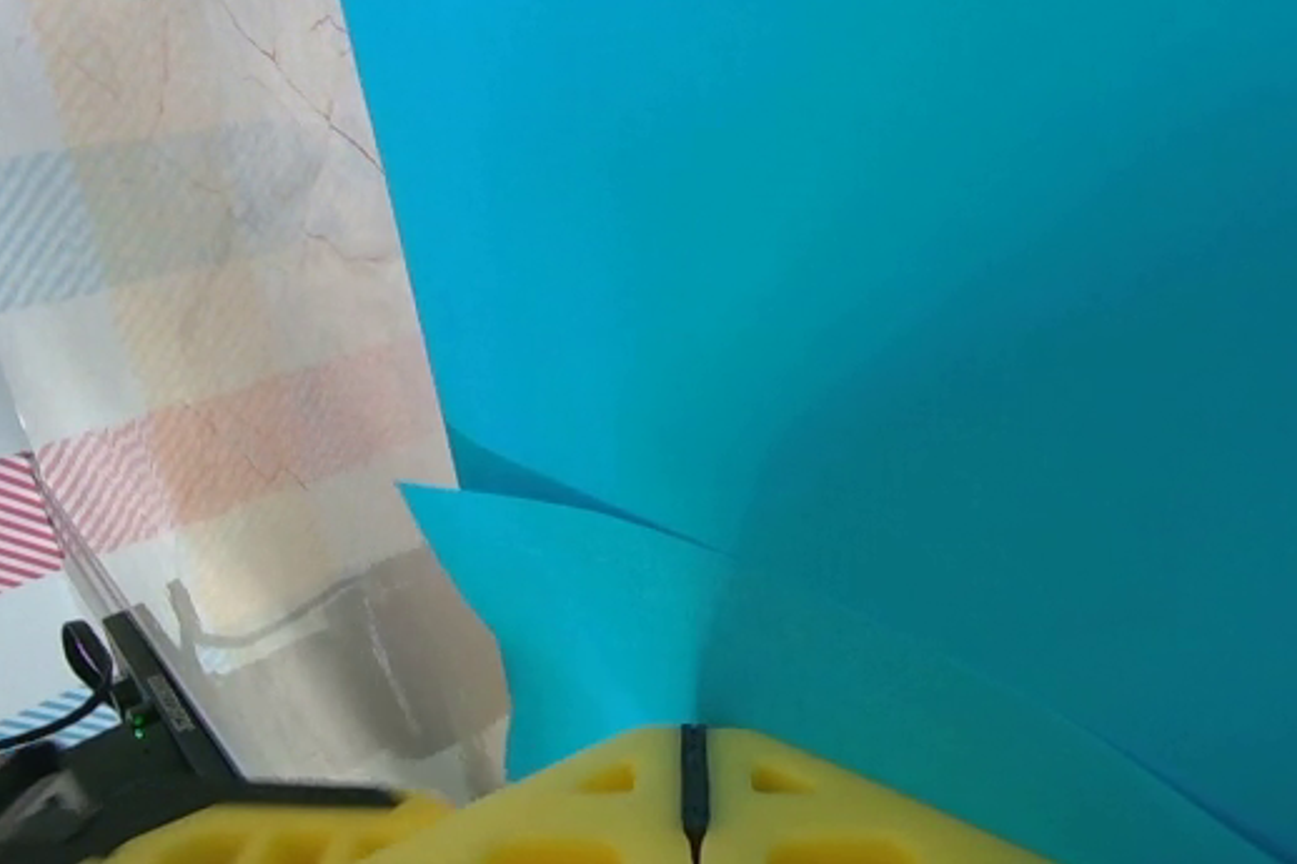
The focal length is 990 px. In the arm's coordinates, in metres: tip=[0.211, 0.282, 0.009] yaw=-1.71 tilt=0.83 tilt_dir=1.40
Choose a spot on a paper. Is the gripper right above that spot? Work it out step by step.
Paper: at (972, 234)
Going straight down, the gripper lands at: (722, 767)
Error right in the picture ≈ 0.021 m
Error up in the picture ≈ 0.057 m
Picture right, in the arm's axes = (cos(yaw), sin(yaw)) = (cos(-1.71), sin(-1.71)) = (-0.139, -0.990)
Picture up, in the arm's axes = (-sin(yaw), cos(yaw)) = (0.990, -0.139)
Move = error right × picture right + error up × picture up = 0.021 × (-0.139, -0.990) + 0.057 × (0.990, -0.139) = (0.054, -0.029) m
Target = tip + move = (0.211, 0.282) + (0.054, -0.029) = (0.265, 0.253) m
Length of the move = √(0.054² + (-0.029)²) = 0.061 m
Lined up (within 0.02 m)? 0.061 ≥ 0.02, so no
